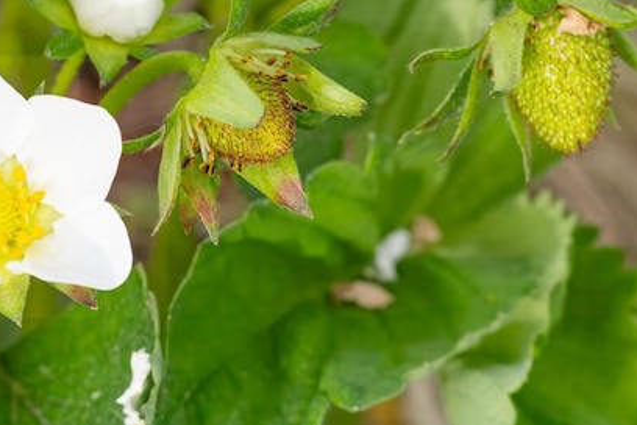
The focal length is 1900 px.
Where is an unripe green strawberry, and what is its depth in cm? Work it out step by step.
Pixel: (565, 78)
Edges: (562, 152), (569, 8)
Size in pixels = √((569 − 562)² + (152 − 8)²) = 144 px
Actual size ≈ 1.4 cm
Distance = focal length × actual size ÷ size in pixels = 1900 × 1.4 ÷ 144 = 18.5 cm
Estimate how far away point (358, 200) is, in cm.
20.0
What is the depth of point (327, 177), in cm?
19.5
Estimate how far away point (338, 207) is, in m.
0.199
